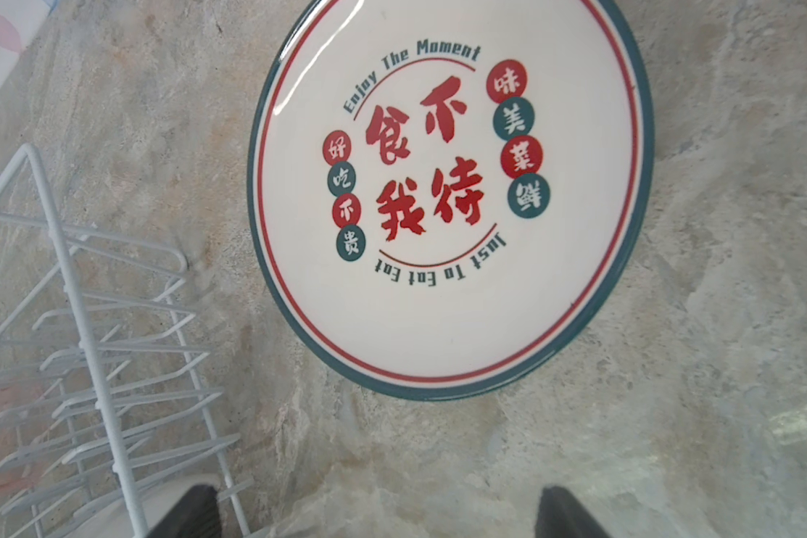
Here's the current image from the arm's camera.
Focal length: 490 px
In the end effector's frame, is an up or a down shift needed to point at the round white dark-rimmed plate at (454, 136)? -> up
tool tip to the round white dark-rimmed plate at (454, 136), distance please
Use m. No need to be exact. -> 0.17
